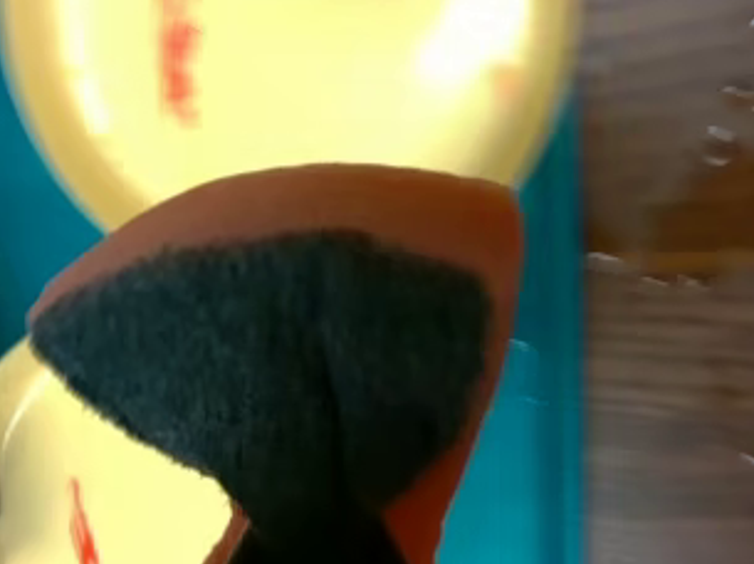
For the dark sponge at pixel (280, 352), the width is 3.6 cm.
